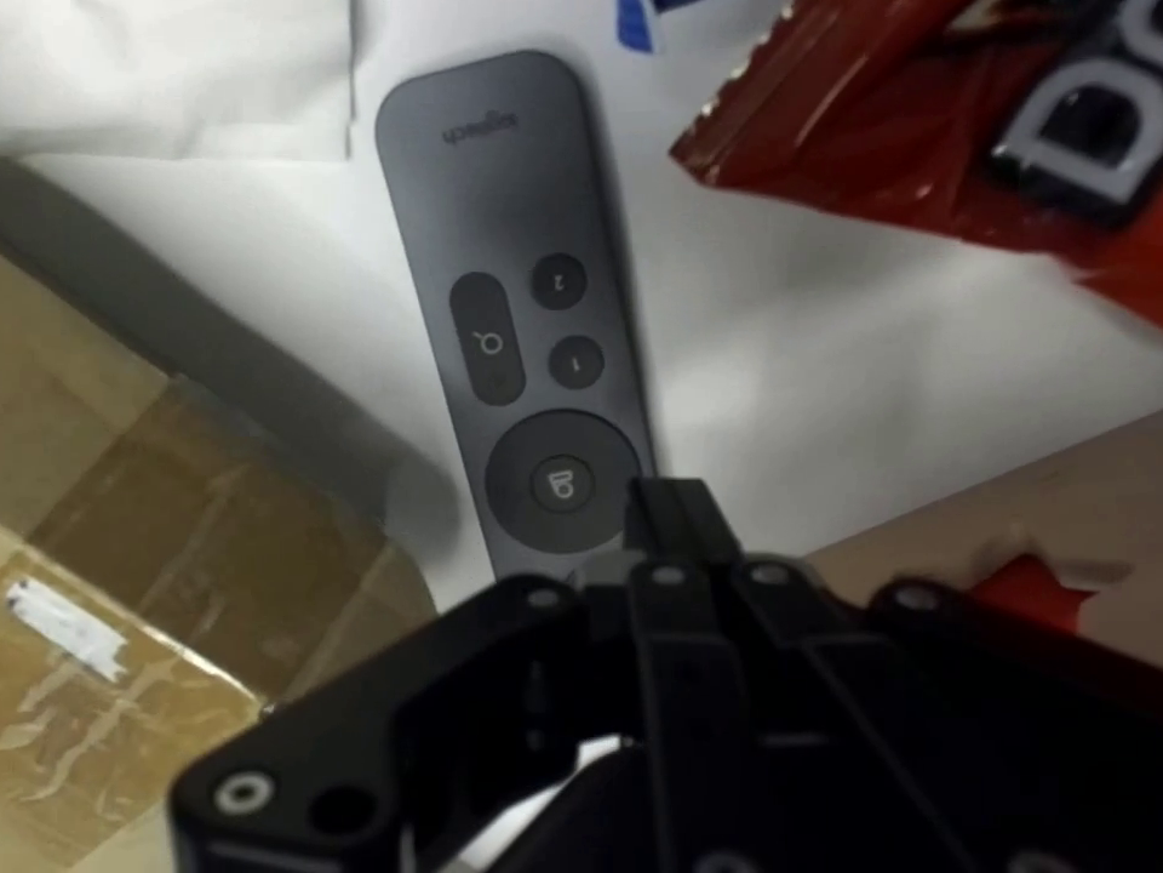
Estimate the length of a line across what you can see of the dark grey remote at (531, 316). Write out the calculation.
Physical size ≈ 4.6 cm
Opposite edges: (431, 343), (622, 292)
Size in pixels = √((622 − 431)² + (343 − 292)²) = 198 px
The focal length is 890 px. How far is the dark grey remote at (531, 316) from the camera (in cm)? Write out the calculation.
Depth = focal length × physical size ÷ size in pixels = 890 × 4.6 ÷ 198 = 20.7 cm
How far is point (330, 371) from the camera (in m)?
0.219
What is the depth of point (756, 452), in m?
0.223
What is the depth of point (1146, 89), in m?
0.125
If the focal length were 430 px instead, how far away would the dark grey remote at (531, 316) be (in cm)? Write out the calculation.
Depth = focal length × physical size ÷ size in pixels = 430 × 4.6 ÷ 198 = 10.0 cm
